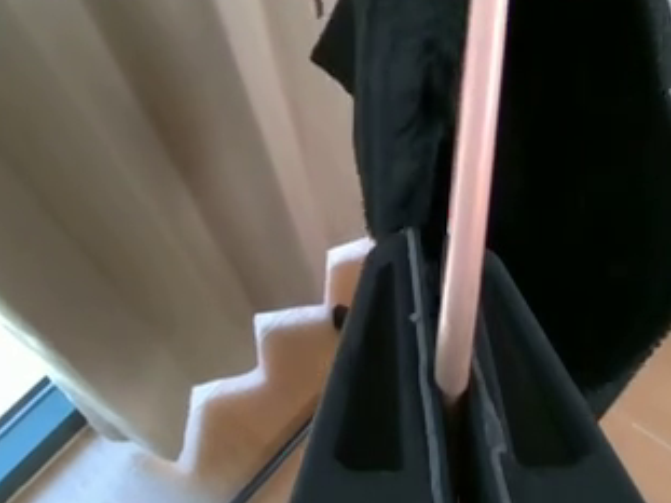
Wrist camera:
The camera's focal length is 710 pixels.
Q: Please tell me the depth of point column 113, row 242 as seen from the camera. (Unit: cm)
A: ~87.8 cm.
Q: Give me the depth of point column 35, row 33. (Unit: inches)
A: ~25.4 in.
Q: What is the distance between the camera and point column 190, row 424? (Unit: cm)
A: ~128.8 cm.
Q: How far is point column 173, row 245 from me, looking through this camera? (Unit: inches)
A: ~35.6 in.
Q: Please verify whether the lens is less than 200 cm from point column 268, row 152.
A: Yep.
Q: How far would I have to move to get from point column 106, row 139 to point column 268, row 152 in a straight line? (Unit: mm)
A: ~224 mm.
